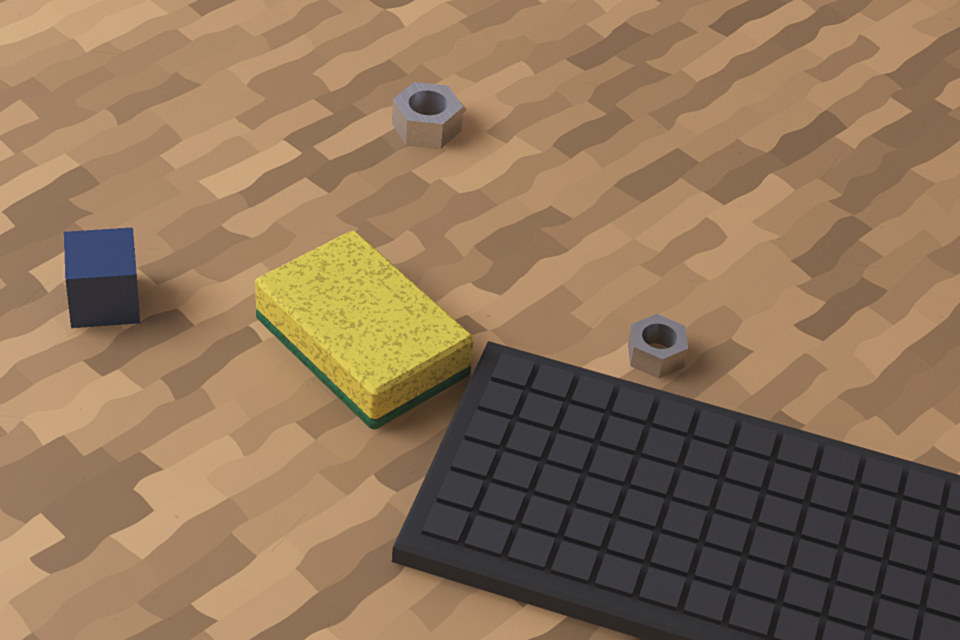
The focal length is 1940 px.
At what distance from the camera does the nut @ (660,335) appear? A rough figure will do. Say it as you would aloud.

Ninety-two centimetres.

Depth reading at the surface at (722,486)? A rough figure will do. Say it as you would aloud.

Eighty-five centimetres.

I want to know how far the block @ (101,277) is from the camera. A rough figure will do. Say it as you would aloud.

Eighty-nine centimetres.

depth of the surface at (502,204)
A rough figure will do. Say it as you would aloud.

Ninety-nine centimetres.

depth of the surface at (375,370)
A rough figure will do. Say it as you would aloud.

Eighty-seven centimetres.

depth of the surface at (219,469)
A rough figure will do. Say it as you would aloud.

Eighty-six centimetres.

